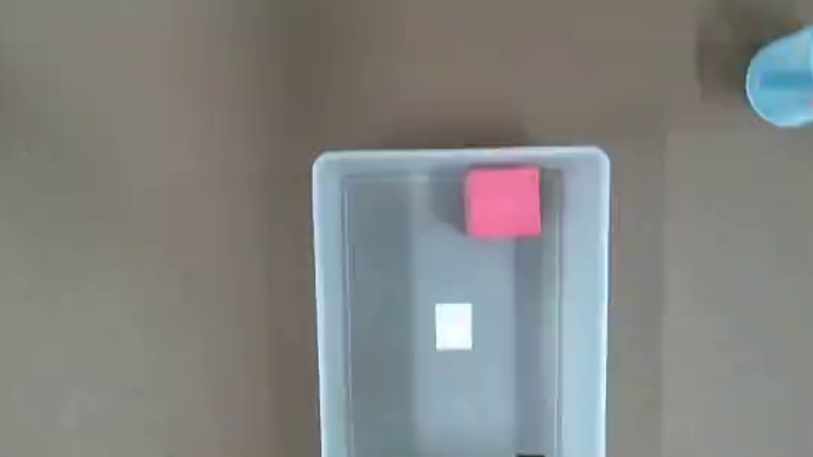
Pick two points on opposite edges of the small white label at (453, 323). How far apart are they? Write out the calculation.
Actual size ≈ 4.5 cm
Edge pixels: (453, 304), (453, 349)
Apparent size = 349 - 304 = 45 px
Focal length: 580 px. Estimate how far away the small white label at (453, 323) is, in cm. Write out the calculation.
Depth = focal length * actual size / apparent size = 580 * 4.5 / 45 = 58.0 cm
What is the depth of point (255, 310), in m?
0.584
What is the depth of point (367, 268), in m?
0.574
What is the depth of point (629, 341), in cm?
56.8
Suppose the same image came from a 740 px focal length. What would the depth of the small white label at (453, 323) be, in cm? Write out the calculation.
Depth = focal length * actual size / apparent size = 740 * 4.5 / 45 = 74.0 cm
